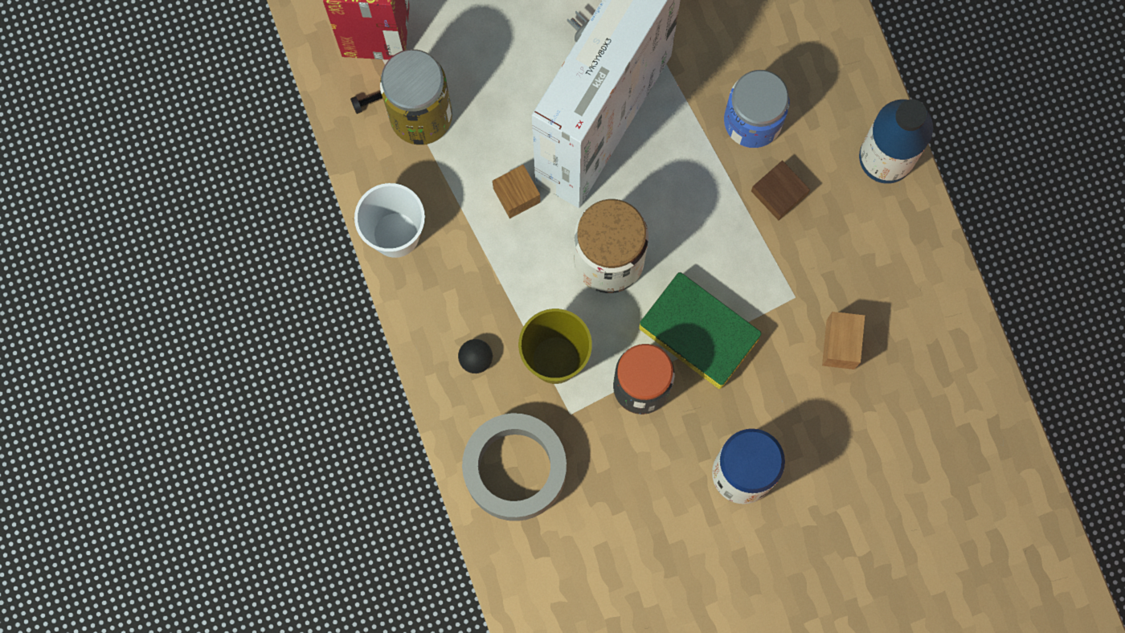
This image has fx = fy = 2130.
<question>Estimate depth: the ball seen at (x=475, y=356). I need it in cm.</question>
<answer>About 226 cm</answer>
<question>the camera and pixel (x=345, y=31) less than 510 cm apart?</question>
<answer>Yes</answer>
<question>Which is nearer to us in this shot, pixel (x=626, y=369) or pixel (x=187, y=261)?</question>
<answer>Pixel (x=626, y=369)</answer>
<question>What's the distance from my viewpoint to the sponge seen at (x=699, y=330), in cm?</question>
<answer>About 227 cm</answer>
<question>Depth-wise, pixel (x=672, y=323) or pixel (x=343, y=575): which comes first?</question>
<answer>Pixel (x=672, y=323)</answer>
